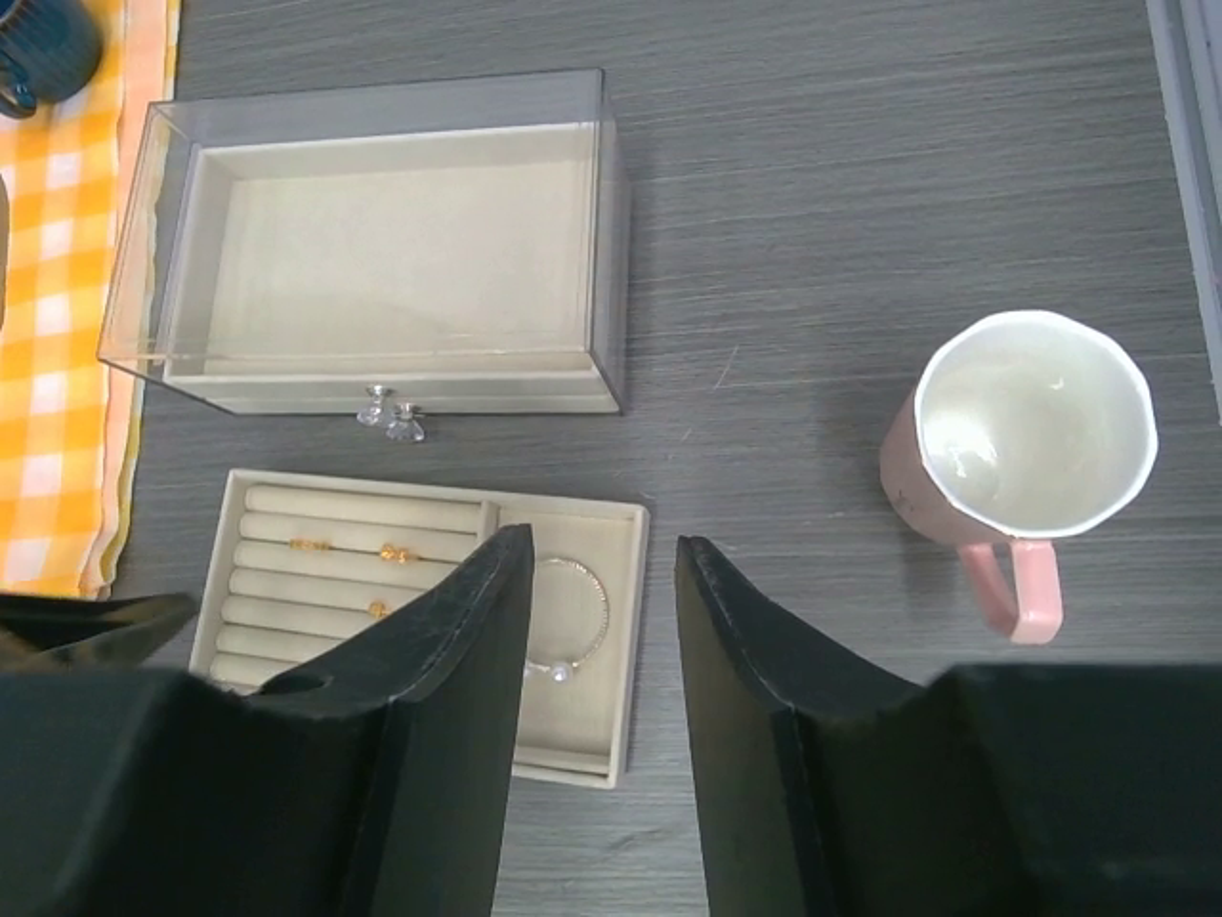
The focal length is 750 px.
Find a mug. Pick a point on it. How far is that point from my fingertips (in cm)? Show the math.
Where the fingertips would meet: at (599, 548), depth ≈ 14.9 cm
Mug: at (1020, 444), depth ≈ 35.0 cm
Ahead = object depth − fingertip depth = 35.0 − 14.9 = 20.1 cm
Right of the fingertips ≈ 19.4 cm
Down from the fingertips ≈ -2.4 cm
Total distance = √(ahead² + right² + down²) = √(20.1² + 19.4² + (-2.4)²) = 28.0 cm
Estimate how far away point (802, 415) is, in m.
0.391
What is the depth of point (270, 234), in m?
0.413
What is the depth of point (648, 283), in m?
0.419
